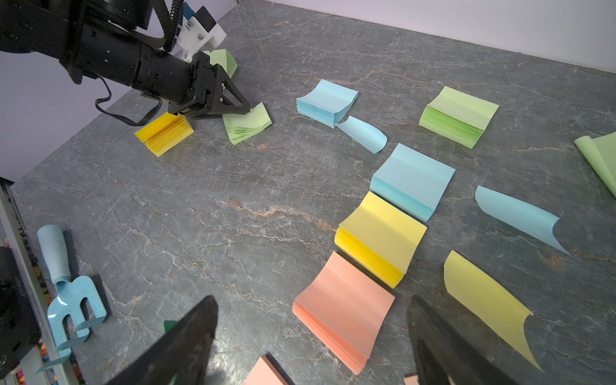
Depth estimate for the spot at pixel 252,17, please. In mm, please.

roughly 577 millimeters

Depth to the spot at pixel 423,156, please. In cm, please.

roughly 28.7 centimeters

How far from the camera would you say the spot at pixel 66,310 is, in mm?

roughly 282 millimeters

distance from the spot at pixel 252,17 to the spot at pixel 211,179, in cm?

roughly 47.3 centimeters

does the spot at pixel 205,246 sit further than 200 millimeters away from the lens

yes

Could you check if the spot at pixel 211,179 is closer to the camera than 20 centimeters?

no

